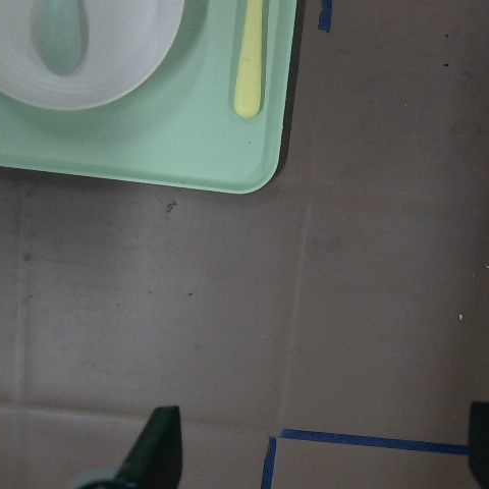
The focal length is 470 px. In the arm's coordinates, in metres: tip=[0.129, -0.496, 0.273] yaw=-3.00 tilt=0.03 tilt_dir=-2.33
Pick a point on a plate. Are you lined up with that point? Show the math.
Plate: pixel (133, 71)
Spot straight below the gripper: (294, 279)
Error right in the picture: about -0.132 m
Error up in the picture: about 0.186 m
Picture right, in the arm's axes = (cos(yaw), sin(yaw)) = (cos(-3.00), sin(-3.00)) = (-0.990, -0.141)
Picture up, in the arm's axes = (-sin(yaw), cos(yaw)) = (0.141, -0.990)
Move = error right * picture right + error up * picture up = -0.132 * (-0.990, -0.141) + 0.186 * (0.141, -0.990) = (0.157, -0.166) m
Goal = tip + move = (0.129, -0.496) + (0.157, -0.166) = (0.286, -0.662) m
Length of the move = sqrt(0.157^2 + (-0.166)^2) = 0.228 m
Lined up (within 0.02 m)? 0.228 >= 0.02, so no
